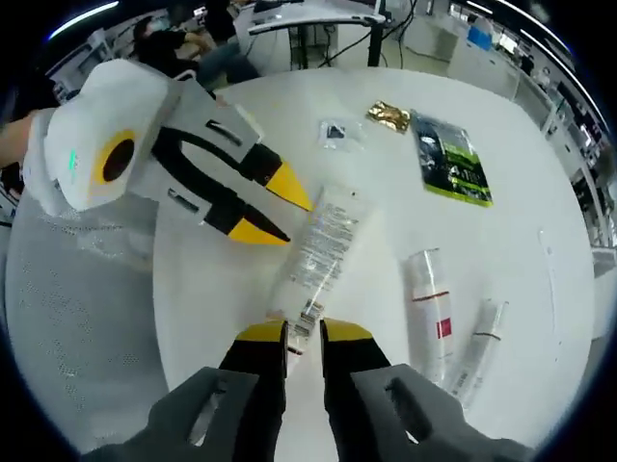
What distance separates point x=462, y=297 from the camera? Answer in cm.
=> Point x=462, y=297 sits about 15.8 centimetres away.
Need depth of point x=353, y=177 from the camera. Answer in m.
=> I'd say 0.215 metres.
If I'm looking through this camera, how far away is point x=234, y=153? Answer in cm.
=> About 11.8 centimetres from the camera.
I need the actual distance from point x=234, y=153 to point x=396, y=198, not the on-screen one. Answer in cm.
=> roughly 16.7 centimetres
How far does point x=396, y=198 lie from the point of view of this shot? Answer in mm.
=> Maybe 203 millimetres.
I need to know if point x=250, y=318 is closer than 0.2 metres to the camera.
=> Yes
